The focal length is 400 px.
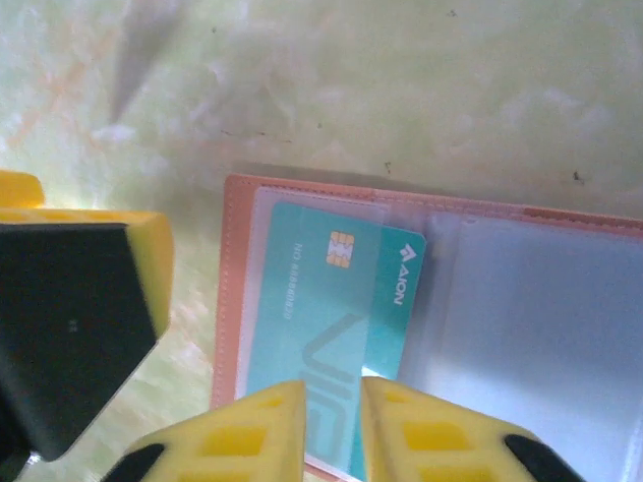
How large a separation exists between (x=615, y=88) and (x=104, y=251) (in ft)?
0.44

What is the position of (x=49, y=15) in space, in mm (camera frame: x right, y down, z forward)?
(-137, -113, 199)

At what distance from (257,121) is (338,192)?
4.3 centimetres

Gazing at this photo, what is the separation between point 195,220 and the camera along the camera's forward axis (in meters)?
0.17

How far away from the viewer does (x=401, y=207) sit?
128 mm

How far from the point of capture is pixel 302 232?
0.14 meters

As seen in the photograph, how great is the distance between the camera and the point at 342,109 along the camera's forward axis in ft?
0.44

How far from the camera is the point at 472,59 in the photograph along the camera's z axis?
11.4cm

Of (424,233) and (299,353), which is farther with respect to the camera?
(299,353)

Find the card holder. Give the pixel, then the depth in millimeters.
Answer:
(229, 303), 162 millimeters

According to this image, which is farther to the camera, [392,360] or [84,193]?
[84,193]

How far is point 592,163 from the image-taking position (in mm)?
104

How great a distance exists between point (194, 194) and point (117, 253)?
0.237ft

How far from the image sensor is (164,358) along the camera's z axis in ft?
0.59

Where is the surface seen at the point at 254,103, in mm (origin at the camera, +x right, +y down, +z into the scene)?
(-25, -52, 149)

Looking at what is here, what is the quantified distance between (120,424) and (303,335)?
4.90 inches

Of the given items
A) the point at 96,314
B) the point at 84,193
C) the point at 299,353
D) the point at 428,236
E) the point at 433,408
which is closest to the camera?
the point at 433,408

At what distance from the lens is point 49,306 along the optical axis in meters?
0.09
